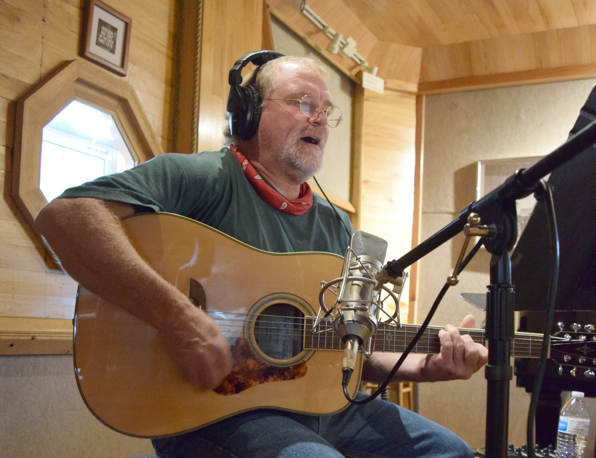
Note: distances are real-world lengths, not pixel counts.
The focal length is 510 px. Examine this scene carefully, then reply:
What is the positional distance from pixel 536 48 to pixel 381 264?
11.9ft

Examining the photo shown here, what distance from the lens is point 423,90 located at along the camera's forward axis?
4.16 m

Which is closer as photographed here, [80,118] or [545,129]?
[80,118]

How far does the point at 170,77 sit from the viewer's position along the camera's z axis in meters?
2.43

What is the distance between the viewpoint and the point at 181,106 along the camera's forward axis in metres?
2.38

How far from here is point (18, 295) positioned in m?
1.72

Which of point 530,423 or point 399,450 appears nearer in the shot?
point 530,423

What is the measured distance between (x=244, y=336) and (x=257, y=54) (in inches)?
41.1

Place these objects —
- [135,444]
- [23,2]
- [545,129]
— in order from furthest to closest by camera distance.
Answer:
[545,129] > [135,444] > [23,2]

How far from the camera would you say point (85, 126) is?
2.06 m

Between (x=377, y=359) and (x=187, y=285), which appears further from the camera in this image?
(x=377, y=359)

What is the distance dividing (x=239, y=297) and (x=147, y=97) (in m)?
1.35

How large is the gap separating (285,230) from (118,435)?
1.15 m

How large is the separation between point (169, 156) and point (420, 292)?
3.05m

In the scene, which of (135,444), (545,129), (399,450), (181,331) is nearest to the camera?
(181,331)

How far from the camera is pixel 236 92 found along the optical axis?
5.73 ft

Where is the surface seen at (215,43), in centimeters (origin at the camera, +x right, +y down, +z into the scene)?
(-40, -90, 246)

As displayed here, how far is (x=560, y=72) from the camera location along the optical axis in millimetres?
3826

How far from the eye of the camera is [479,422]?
3.67m

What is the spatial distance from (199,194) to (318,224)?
1.48ft

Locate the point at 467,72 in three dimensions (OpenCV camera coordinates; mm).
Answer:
(1344, -1242, 4051)

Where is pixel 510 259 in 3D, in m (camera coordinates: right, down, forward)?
(0.33, 0.05, 0.79)

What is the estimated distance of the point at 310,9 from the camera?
10.9 feet
